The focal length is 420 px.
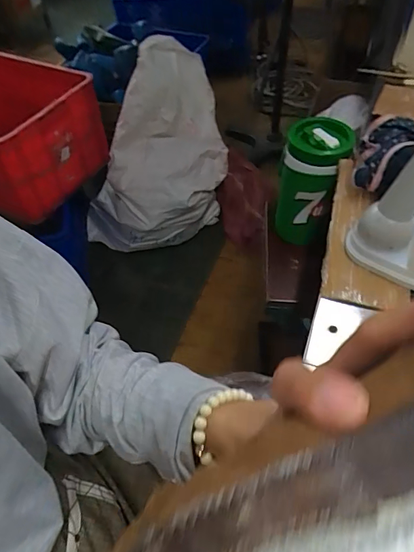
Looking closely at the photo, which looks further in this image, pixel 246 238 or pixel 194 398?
pixel 246 238

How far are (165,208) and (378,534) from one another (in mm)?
1409

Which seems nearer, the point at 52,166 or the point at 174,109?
the point at 52,166

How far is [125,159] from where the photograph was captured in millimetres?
1455

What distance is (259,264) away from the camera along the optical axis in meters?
1.637

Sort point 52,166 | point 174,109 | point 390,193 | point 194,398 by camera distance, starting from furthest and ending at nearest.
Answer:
point 174,109
point 52,166
point 390,193
point 194,398

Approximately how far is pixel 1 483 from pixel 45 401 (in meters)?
0.068

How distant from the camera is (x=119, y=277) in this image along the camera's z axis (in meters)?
1.672

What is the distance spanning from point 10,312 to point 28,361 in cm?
3.9

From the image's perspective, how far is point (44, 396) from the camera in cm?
31.6

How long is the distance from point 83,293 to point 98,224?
136.5 centimetres

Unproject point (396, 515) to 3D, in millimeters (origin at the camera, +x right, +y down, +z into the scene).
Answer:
(48, 61, 106)

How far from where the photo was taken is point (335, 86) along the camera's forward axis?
1.707 metres

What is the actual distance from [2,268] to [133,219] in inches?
50.98

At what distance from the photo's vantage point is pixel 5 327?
0.258m

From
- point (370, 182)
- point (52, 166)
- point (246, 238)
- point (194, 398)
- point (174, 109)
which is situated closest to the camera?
point (194, 398)

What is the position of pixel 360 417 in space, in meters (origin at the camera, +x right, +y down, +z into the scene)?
(0.041, 0.038, 0.112)

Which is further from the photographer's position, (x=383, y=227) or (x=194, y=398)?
(x=383, y=227)

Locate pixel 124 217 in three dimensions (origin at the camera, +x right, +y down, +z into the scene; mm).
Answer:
(-306, -218, 1546)

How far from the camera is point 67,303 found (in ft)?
1.074

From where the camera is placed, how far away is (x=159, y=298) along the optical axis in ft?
5.306

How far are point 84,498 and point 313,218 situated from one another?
0.631 meters

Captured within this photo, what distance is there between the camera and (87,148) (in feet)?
4.373
